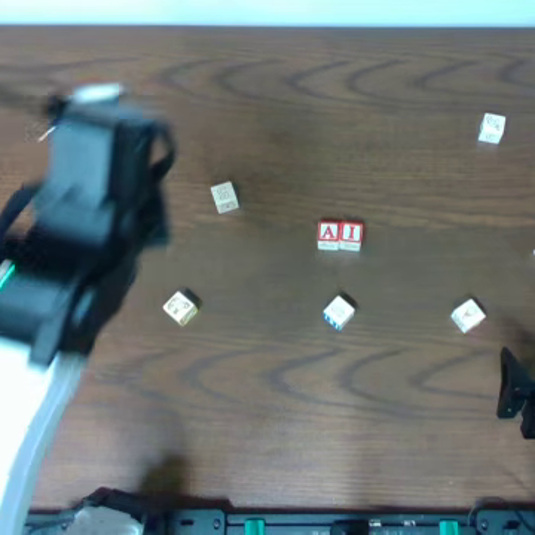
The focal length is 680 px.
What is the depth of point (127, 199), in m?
0.452
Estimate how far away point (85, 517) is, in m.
0.644
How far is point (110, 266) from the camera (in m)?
0.420
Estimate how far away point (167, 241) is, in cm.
57.8
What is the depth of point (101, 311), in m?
0.417
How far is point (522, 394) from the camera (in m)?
0.718
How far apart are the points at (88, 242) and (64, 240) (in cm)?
1.6
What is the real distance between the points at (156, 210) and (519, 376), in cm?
41.2
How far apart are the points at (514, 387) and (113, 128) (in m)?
0.485
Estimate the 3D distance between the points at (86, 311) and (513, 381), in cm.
47.2
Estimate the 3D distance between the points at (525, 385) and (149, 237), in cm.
41.0
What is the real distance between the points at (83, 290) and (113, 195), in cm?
7.8
